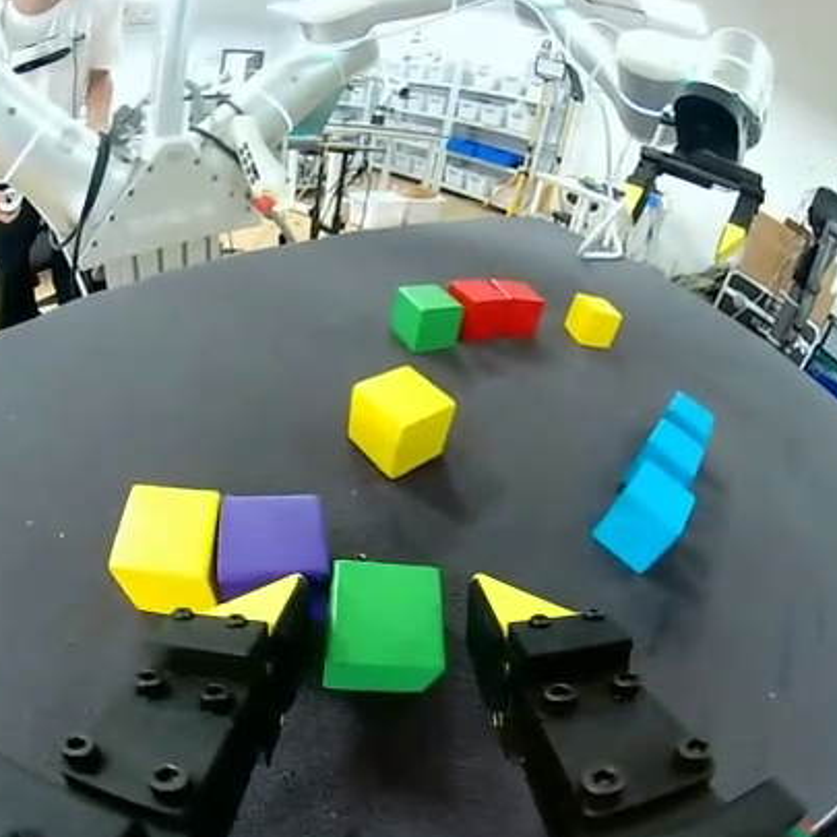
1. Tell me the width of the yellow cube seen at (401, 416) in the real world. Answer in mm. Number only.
46
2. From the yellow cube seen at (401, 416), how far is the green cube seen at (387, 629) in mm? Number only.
83
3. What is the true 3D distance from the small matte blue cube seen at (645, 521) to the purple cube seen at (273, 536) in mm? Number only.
138
